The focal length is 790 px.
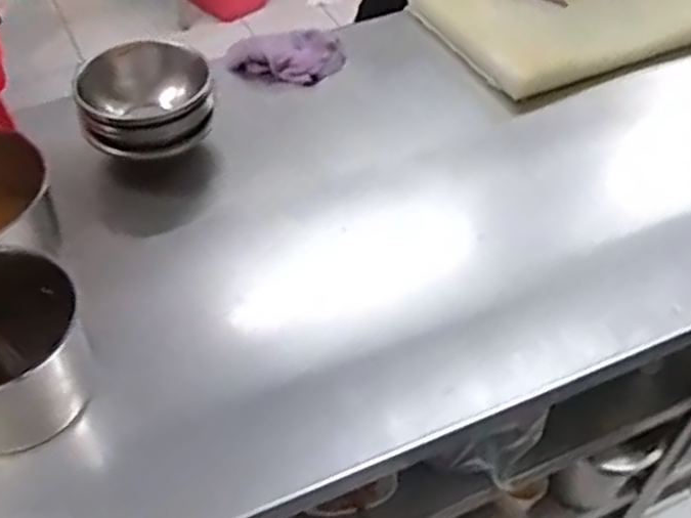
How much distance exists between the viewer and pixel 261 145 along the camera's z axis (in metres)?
1.098

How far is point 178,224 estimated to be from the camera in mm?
962

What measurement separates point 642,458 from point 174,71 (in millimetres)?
939

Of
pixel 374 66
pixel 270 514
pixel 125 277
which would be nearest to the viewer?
pixel 270 514

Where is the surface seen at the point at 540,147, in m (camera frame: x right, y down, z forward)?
(0.265, -0.151, 1.090)

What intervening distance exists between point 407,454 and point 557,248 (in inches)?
15.88

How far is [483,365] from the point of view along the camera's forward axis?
0.839 meters

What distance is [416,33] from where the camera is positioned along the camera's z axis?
1.223 m

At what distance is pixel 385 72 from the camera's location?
1.157 meters

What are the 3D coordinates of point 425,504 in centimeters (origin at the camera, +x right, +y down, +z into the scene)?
(10.5, 32.2, 104.4)

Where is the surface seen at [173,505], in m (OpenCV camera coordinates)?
(-0.158, 0.226, 0.717)

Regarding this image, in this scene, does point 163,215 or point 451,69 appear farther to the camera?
point 451,69

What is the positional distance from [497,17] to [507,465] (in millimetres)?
680

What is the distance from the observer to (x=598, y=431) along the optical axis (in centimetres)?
114.6

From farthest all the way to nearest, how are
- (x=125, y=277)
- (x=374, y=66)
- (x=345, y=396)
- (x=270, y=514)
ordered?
(x=374, y=66)
(x=125, y=277)
(x=345, y=396)
(x=270, y=514)

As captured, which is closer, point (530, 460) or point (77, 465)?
point (77, 465)

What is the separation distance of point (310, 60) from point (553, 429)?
63.7 cm

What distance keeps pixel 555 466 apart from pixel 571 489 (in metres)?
0.278

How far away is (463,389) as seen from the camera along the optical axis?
0.815 m

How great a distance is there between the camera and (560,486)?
1.398 metres

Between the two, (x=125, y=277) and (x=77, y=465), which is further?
(x=125, y=277)

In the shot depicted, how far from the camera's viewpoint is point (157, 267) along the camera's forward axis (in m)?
0.944

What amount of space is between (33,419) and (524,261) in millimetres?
620
